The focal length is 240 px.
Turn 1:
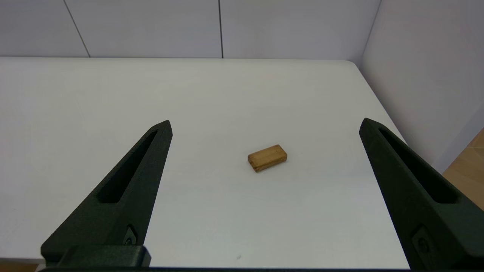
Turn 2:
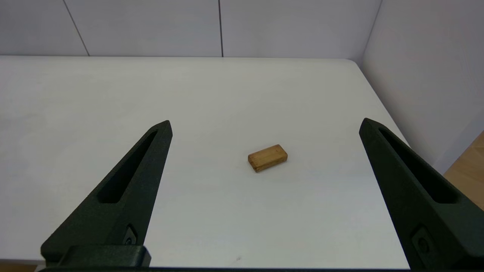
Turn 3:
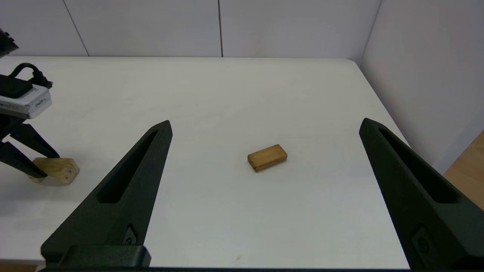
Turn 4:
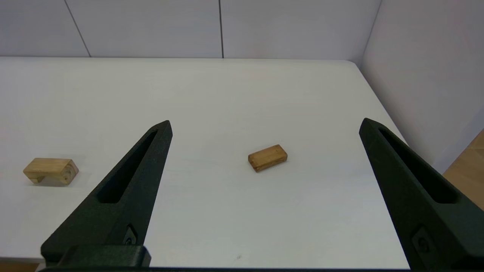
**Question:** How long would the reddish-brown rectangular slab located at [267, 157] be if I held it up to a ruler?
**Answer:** 62 millimeters

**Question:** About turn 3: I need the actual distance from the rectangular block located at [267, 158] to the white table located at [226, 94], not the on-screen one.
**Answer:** 241 millimeters

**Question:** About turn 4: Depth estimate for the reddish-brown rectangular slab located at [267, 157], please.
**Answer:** 402 millimeters

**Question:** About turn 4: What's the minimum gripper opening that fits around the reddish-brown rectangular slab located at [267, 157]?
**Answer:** 32 millimeters

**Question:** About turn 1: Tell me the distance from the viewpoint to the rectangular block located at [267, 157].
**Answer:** 402 millimeters

